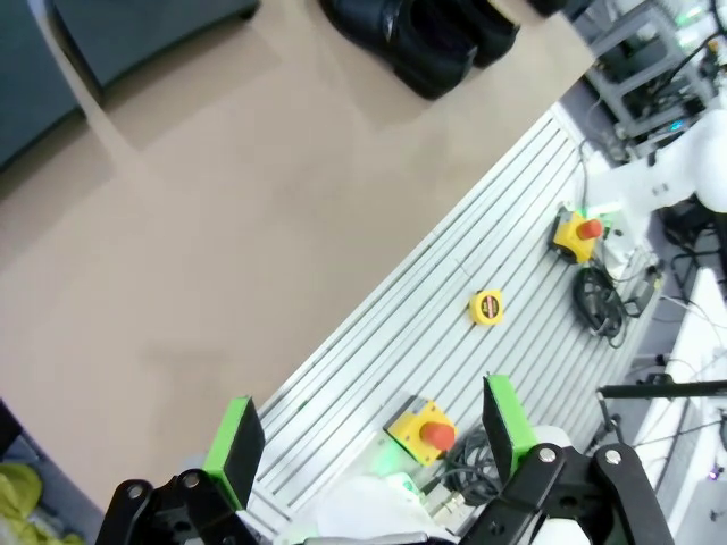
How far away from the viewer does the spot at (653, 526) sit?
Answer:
6.1 centimeters.
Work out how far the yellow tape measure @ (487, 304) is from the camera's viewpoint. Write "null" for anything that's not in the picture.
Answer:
67.3 centimeters.
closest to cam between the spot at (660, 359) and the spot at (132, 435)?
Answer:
The spot at (132, 435).
